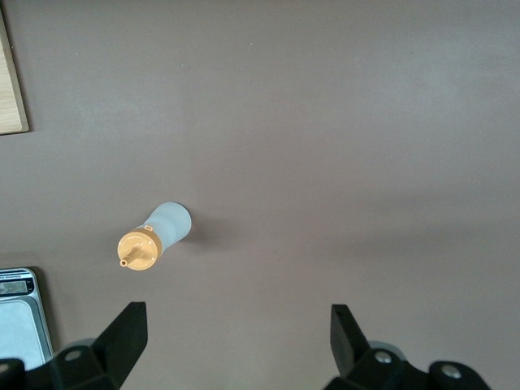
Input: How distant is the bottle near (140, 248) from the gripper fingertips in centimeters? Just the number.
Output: 28.2
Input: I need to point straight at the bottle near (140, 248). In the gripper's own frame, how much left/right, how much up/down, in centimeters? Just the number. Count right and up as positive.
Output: [-14.4, -3.5]
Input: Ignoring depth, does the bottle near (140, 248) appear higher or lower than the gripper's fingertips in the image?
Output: higher
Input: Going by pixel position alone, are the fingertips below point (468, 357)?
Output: no
